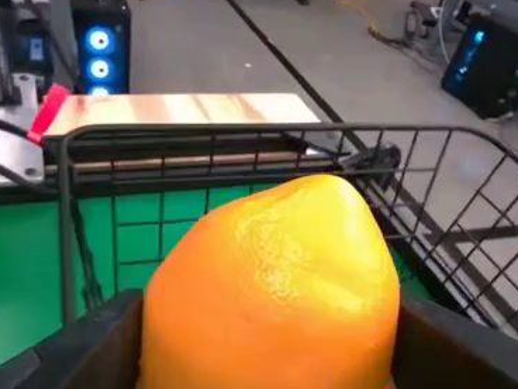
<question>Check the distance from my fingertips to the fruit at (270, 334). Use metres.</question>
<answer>approx. 0.02 m</answer>
